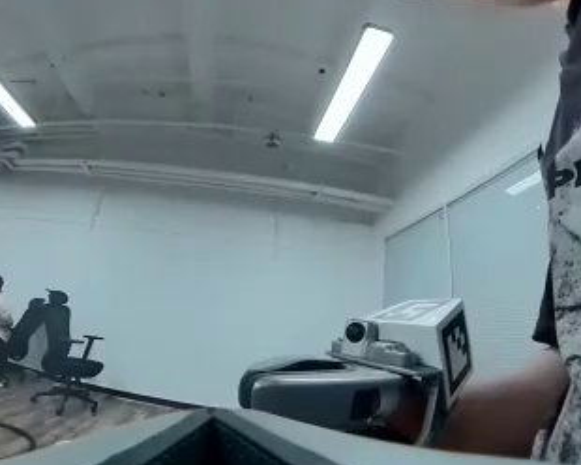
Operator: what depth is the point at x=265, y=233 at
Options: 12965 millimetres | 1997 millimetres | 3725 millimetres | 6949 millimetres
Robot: 3725 millimetres
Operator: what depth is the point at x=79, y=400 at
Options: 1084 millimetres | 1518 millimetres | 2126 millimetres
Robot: 2126 millimetres
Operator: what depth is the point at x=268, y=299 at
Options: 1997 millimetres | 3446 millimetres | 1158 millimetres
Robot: 3446 millimetres
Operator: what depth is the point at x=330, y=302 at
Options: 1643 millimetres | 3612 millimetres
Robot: 3612 millimetres
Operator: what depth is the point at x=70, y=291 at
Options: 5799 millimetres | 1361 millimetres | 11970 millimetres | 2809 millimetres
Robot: 2809 millimetres
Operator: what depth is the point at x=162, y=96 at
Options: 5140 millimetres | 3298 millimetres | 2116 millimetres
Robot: 3298 millimetres
